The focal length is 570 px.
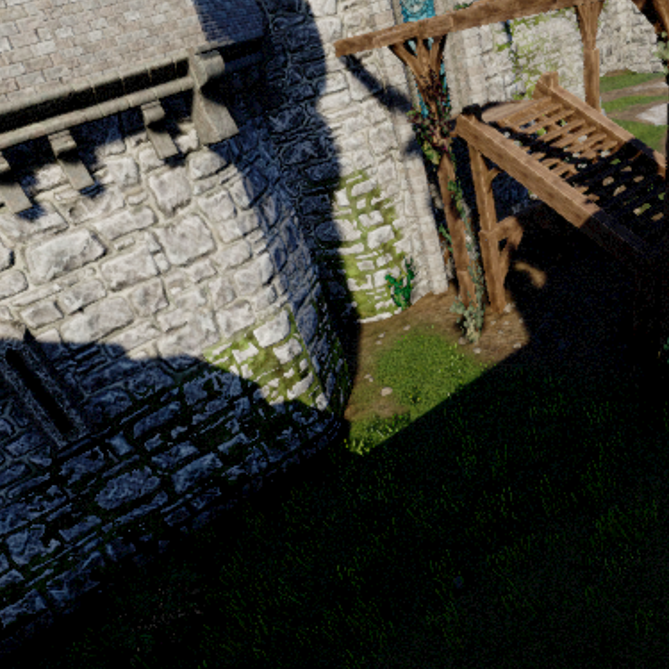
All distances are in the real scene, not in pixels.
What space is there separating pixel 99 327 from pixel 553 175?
10665 mm

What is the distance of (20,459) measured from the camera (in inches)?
424

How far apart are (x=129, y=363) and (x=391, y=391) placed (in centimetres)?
688

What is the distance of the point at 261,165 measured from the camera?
13.0 metres

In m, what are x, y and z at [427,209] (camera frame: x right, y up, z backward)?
(3.03, 3.75, -18.49)

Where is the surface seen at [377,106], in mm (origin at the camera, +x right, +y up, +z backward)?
(1372, 6324, -17504)

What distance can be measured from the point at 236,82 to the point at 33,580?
33.7ft

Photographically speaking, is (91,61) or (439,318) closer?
(91,61)

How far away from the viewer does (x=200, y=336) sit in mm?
11973

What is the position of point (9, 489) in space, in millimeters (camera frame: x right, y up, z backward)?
(-5827, -2919, -10766)

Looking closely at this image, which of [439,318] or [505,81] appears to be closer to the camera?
[439,318]

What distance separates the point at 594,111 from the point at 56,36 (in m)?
12.8

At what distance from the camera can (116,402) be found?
11.4 m

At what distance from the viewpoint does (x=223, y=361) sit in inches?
486

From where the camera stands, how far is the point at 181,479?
1241 centimetres

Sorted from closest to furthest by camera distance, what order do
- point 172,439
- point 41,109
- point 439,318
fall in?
point 41,109 → point 172,439 → point 439,318

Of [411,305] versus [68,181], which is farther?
[411,305]

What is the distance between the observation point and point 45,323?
34.6 ft

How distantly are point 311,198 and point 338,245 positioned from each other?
158 cm

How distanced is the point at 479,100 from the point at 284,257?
9.52 meters

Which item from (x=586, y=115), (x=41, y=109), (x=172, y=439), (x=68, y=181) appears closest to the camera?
(x=41, y=109)

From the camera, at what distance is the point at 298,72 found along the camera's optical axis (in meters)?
16.7

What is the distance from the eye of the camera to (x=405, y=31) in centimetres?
1338
